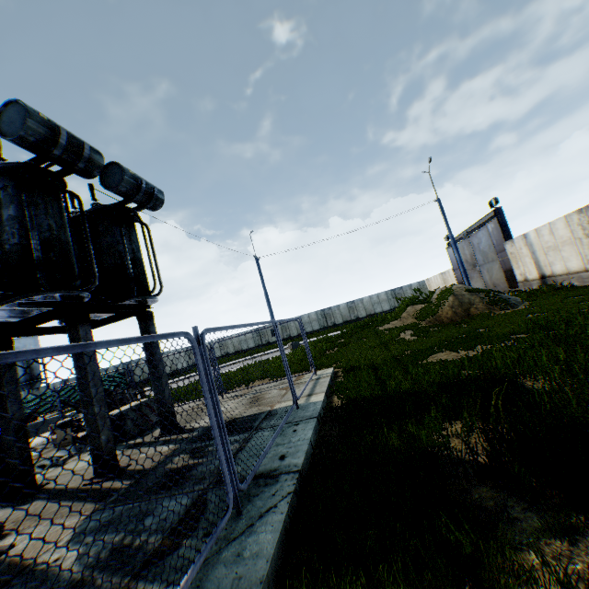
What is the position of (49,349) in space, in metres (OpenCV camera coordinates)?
(-1.53, 0.34, 1.84)

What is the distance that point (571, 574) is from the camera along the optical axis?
6.40 feet

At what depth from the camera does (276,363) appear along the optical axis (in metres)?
13.5

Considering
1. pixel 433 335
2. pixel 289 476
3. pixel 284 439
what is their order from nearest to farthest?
pixel 289 476, pixel 284 439, pixel 433 335

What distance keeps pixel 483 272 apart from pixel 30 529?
29408 millimetres

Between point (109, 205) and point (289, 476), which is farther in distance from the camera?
point (109, 205)

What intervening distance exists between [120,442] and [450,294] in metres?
15.6

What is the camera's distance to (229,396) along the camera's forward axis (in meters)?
11.4

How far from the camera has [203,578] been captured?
2568 millimetres

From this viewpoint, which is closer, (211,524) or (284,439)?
(211,524)

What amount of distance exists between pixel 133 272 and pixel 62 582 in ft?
22.3

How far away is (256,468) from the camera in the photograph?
403cm

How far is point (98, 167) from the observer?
7.17m

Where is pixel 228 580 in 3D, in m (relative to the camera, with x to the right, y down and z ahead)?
(-0.55, 2.40, 2.47)

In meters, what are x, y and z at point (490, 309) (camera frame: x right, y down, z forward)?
(9.31, 0.72, 14.02)

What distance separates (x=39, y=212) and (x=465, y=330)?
42.1 feet

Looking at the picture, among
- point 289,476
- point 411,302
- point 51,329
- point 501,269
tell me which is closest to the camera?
point 289,476

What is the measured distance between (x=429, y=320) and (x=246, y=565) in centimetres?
1454

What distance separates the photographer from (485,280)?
25.2 m

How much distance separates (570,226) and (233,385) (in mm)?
18236

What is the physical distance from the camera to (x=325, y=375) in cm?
1027

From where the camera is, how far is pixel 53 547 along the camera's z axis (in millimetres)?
3809

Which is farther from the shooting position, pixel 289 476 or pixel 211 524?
pixel 289 476
